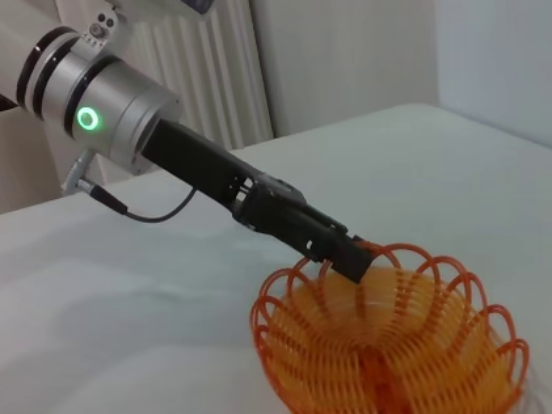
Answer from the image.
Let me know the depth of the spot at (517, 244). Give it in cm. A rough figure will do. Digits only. 55
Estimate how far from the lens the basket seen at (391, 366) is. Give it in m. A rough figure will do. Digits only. 0.43
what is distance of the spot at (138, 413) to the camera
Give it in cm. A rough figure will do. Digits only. 44
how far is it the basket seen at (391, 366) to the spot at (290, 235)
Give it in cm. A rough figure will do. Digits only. 9
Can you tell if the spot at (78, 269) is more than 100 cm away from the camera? no
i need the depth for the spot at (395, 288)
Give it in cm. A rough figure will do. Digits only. 47
